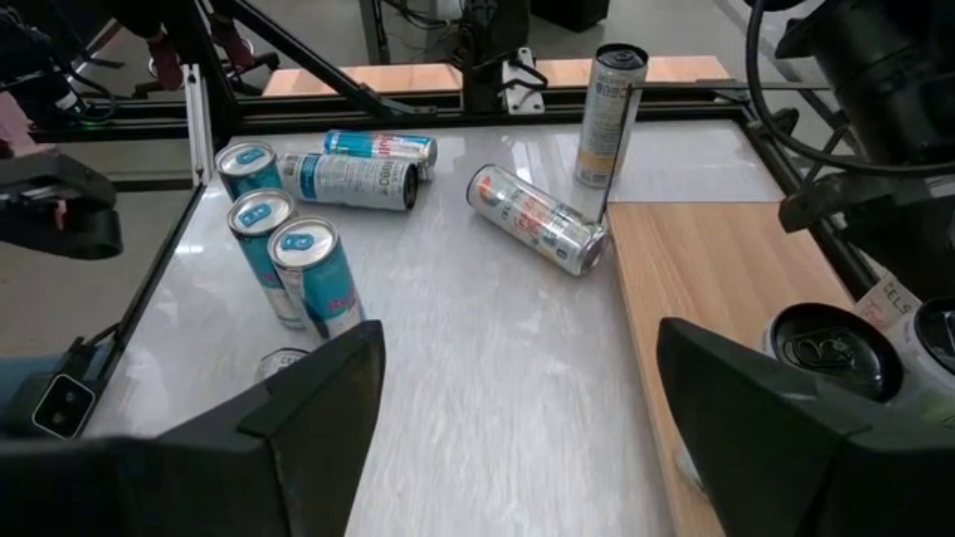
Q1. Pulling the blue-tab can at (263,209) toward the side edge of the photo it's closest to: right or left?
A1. Left

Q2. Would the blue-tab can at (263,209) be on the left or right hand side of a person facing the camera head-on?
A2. Right

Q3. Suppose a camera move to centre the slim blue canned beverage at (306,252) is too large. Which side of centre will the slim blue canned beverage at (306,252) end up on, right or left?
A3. Right

